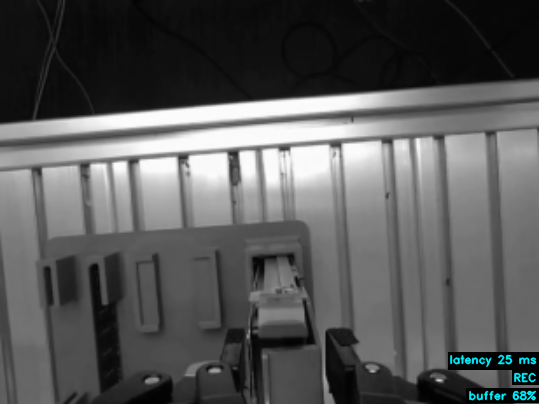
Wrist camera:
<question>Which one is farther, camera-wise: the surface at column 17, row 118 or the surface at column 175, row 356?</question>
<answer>surface at column 17, row 118</answer>
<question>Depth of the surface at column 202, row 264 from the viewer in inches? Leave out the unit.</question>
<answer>10.6</answer>
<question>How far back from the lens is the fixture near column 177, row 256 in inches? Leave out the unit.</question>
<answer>10.8</answer>
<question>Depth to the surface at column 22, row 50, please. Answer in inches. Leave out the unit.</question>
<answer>44.6</answer>
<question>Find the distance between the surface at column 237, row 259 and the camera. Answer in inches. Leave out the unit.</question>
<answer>10.8</answer>
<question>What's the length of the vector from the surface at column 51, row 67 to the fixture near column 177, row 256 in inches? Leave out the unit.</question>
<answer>45.8</answer>
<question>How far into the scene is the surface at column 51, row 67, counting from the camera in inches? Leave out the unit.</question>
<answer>44.5</answer>
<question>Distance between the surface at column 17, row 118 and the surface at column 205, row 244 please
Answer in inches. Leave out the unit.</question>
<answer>47.2</answer>
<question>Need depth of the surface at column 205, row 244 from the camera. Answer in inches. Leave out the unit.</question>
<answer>10.8</answer>
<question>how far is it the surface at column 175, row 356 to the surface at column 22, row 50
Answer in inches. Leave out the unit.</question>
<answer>50.2</answer>
